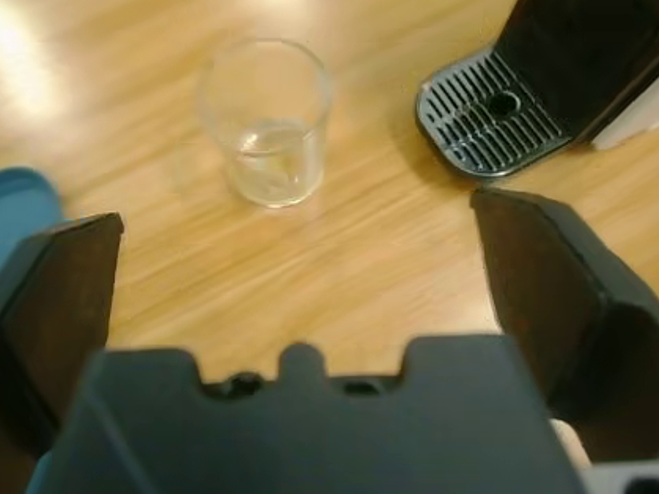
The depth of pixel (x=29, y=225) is 12.0 in.
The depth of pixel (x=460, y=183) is 12.6 in.
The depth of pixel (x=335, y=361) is 11.2 in.
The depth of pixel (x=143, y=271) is 11.8 in.
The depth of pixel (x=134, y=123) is 13.1 in.
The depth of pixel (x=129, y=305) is 11.5 in.
